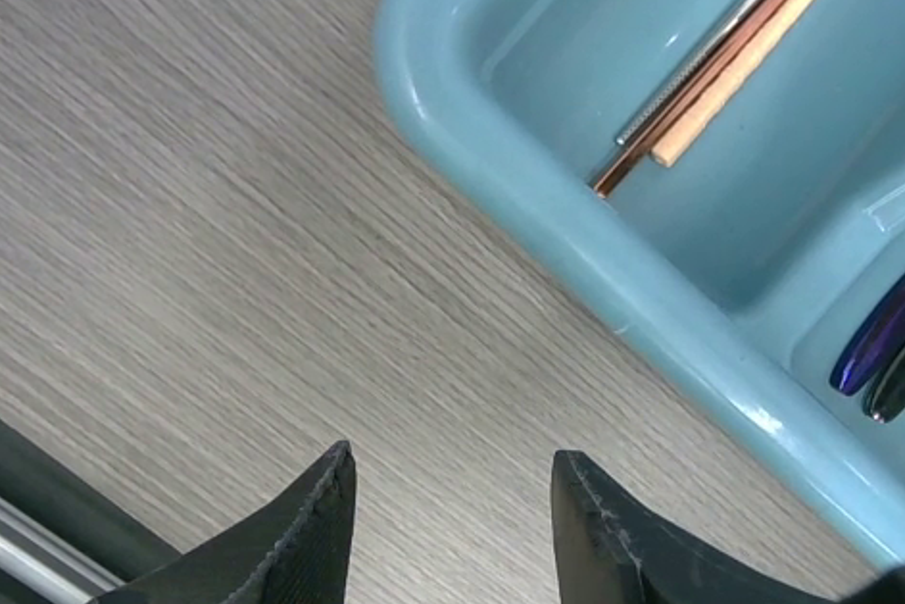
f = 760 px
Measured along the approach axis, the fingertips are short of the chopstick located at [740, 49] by 162 millimetres.
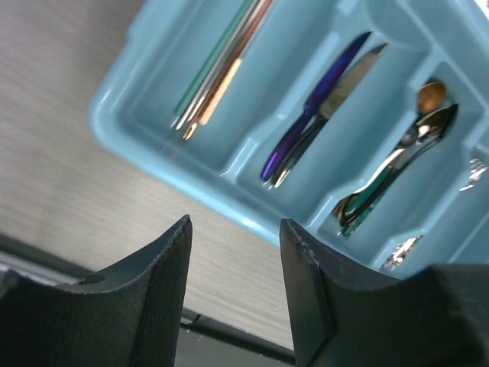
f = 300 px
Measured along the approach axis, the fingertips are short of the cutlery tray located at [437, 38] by 238 millimetres.
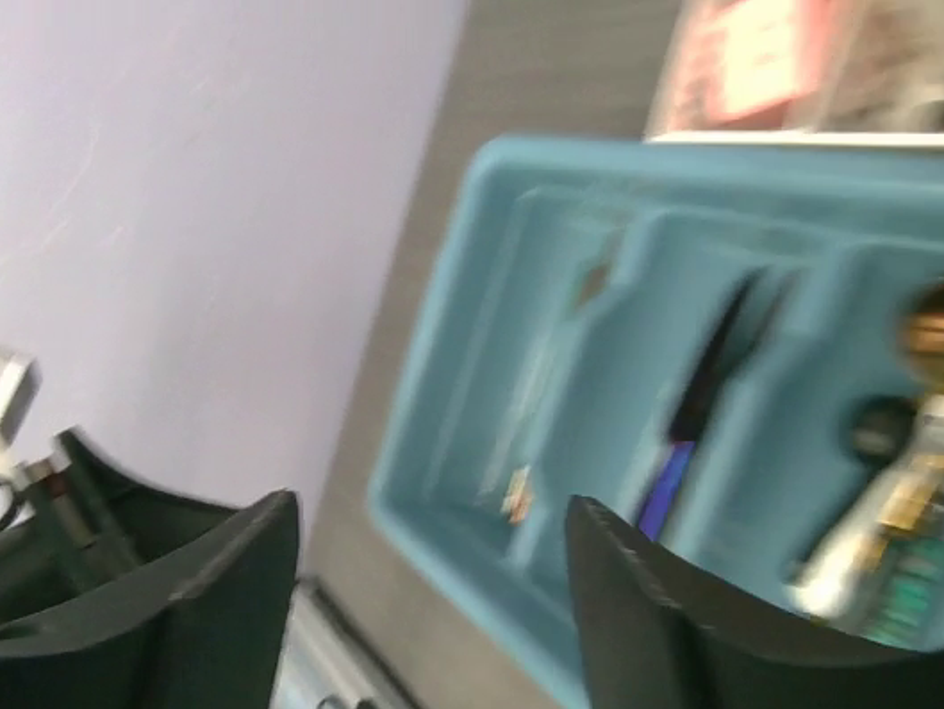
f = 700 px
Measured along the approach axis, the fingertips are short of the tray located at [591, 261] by 333 millimetres.
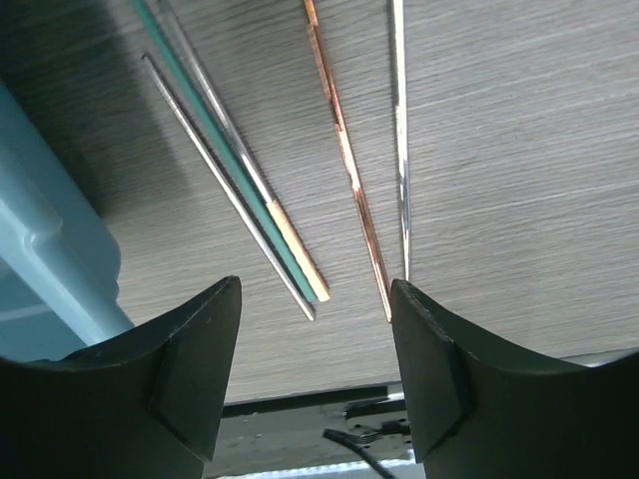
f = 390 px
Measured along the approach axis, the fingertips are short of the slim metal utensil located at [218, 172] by 77 millimetres.
